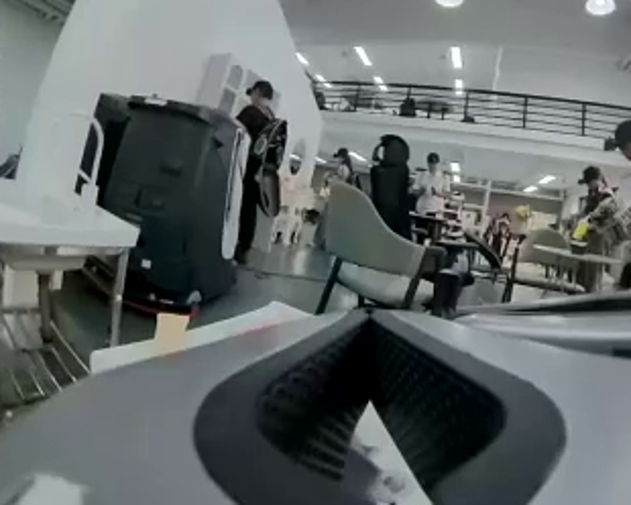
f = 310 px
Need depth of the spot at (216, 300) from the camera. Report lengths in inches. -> 72.6 inches, roughly.
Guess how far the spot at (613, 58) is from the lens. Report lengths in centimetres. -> Roughly 362.9 centimetres from the viewpoint.
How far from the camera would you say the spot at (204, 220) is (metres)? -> It's 1.533 metres away.
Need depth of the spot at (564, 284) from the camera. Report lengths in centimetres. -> Close to 160.6 centimetres.
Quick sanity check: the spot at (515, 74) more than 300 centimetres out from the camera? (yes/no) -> Yes
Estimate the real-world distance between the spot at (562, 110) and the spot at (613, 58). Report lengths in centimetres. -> ~171.4 centimetres
